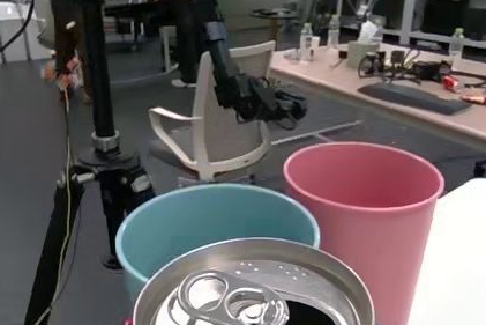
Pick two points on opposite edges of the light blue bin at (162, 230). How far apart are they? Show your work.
Physical span: about 16.3 cm
Opposite edges: (118, 257), (297, 203)
Span in pixels = sqrt((297 - 118)^2 + (257 - 203)^2) = 187 px
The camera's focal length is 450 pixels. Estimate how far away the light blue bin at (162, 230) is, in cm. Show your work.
Distance = focal length * physical span / span in pixels = 450 * 16.3 / 187 = 39.2 cm
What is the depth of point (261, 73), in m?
2.061
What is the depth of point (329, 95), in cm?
205.3
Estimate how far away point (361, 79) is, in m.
2.118
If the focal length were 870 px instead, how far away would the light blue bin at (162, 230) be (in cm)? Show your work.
Distance = focal length * physical span / span in pixels = 870 * 16.3 / 187 = 75.8 cm
